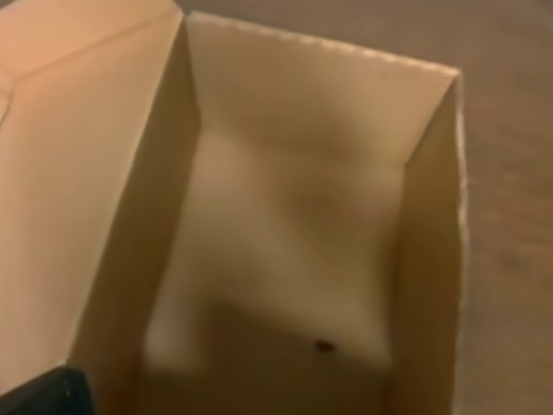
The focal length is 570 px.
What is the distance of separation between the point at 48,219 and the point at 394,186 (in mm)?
197

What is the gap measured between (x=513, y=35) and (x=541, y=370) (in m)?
0.253

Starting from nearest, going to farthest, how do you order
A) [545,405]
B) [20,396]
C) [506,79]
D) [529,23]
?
1. [20,396]
2. [545,405]
3. [506,79]
4. [529,23]

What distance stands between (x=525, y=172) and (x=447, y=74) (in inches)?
5.33

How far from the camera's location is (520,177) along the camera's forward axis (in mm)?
362

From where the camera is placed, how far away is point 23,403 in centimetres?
8.4

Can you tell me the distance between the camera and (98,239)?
22.8 centimetres

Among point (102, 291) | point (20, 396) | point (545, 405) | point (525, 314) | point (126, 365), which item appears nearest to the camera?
point (20, 396)

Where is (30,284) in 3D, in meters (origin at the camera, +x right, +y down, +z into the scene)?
(-0.096, 0.030, 0.240)

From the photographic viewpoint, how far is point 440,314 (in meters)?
0.240

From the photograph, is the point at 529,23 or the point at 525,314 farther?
the point at 529,23

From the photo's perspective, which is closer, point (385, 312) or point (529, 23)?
point (385, 312)

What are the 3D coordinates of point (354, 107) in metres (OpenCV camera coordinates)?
(0.043, -0.054, 0.305)

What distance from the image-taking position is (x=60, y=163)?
0.890ft

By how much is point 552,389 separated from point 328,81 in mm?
211

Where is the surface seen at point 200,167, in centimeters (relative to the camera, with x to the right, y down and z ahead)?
(-4.4, -2.4, 34.8)

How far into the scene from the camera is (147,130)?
250 millimetres

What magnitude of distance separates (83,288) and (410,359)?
0.497 ft

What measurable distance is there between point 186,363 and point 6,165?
5.33 inches

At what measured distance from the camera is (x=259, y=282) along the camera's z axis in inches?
12.59

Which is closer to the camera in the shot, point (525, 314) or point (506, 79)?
point (525, 314)

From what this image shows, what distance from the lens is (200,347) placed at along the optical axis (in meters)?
0.303

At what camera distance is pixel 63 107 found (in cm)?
29.9
